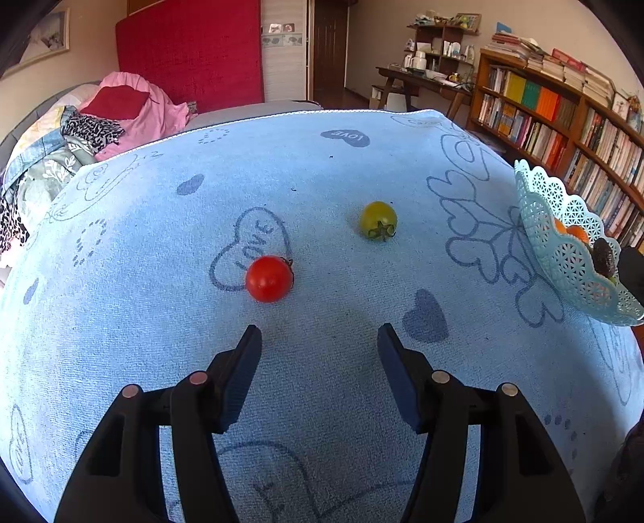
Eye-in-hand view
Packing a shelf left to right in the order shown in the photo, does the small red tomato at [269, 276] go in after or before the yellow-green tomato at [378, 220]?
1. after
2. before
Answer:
2
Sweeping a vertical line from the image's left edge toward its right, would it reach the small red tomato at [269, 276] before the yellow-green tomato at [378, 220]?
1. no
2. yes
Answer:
2
